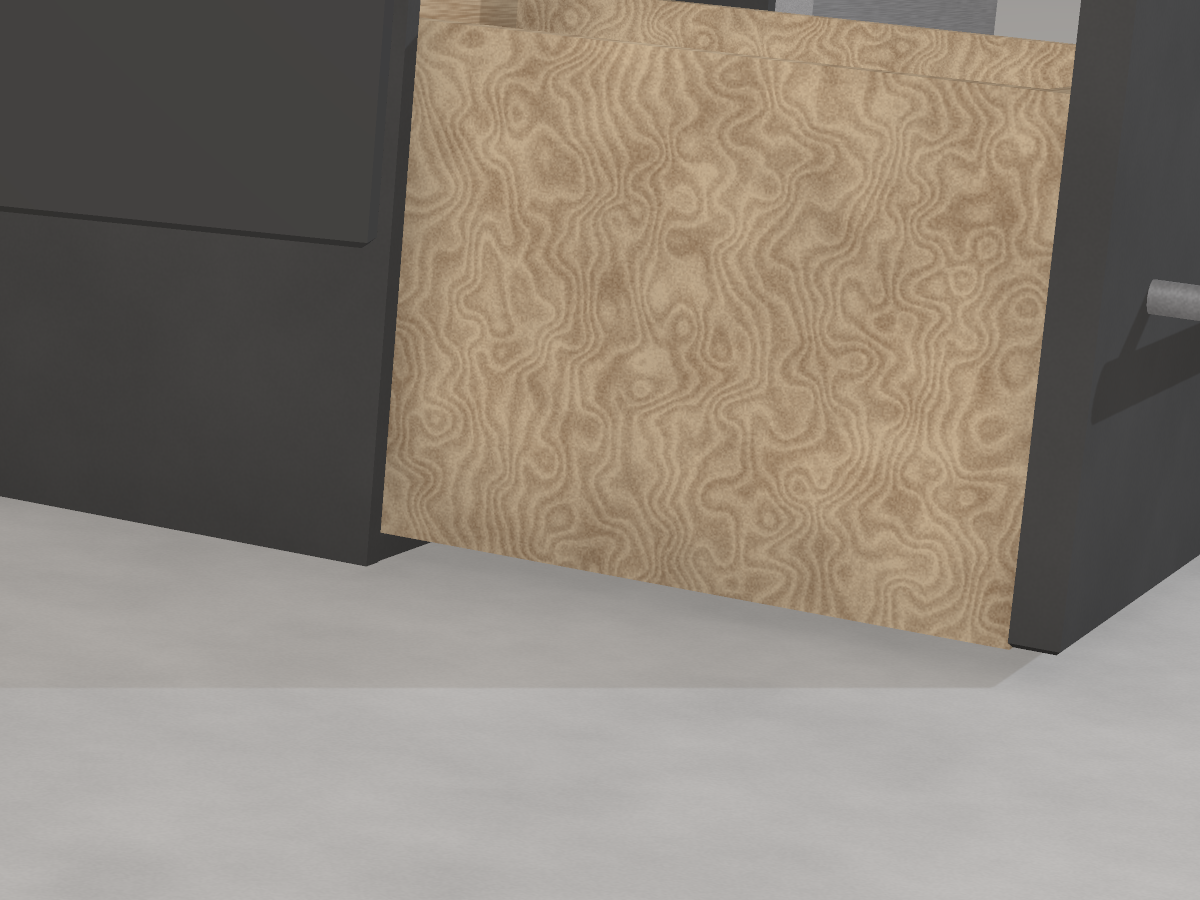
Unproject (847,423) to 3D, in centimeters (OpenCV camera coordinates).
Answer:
(5.5, -0.6, 70.8)

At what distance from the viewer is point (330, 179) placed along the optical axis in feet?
1.582

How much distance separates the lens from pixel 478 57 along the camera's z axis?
73.3cm

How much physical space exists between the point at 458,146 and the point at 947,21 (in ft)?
6.328

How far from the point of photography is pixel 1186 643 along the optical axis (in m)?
0.747

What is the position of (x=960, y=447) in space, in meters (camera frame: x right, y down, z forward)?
(0.080, -0.001, 0.698)

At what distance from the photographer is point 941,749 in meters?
0.638

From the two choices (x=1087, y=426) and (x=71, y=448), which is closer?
(x=1087, y=426)

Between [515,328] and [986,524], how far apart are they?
121 mm

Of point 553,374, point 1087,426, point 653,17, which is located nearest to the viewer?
point 1087,426

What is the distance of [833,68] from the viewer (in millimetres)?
698

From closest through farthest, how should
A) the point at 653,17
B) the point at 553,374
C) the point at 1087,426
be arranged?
1. the point at 1087,426
2. the point at 553,374
3. the point at 653,17

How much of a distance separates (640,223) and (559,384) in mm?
43

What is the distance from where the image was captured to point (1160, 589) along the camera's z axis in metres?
0.802

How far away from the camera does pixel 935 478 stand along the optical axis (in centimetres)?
70.1

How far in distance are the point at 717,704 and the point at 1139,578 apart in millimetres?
142

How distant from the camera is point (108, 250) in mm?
769

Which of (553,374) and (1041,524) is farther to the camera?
(553,374)

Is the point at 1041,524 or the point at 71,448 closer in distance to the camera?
the point at 1041,524

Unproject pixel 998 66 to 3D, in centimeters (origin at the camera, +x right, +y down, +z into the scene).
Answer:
(11.3, -10.9, 89.5)

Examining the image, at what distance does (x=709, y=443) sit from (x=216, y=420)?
124mm

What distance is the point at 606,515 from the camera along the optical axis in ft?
2.414

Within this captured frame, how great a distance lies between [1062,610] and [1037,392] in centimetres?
4.8
